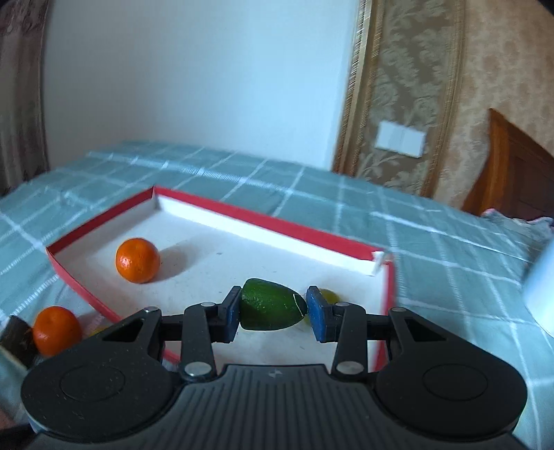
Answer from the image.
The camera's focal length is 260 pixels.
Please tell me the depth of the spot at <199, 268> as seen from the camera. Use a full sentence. The spot at <199, 268> has a depth from the camera of 25.2 cm.
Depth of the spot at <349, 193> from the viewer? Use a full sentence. The z-distance from the camera to the spot at <349, 193> is 48.4 cm.
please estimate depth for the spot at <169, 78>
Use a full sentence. The camera is separated from the spot at <169, 78> by 71.0 cm.
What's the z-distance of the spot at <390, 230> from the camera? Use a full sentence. Along the camera's viewing axis, the spot at <390, 230> is 38.1 cm out.
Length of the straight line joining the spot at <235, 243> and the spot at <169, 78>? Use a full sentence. Going straight from the spot at <235, 243> to the spot at <169, 78> covers 74.1 cm.
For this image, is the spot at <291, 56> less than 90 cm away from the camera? Yep.
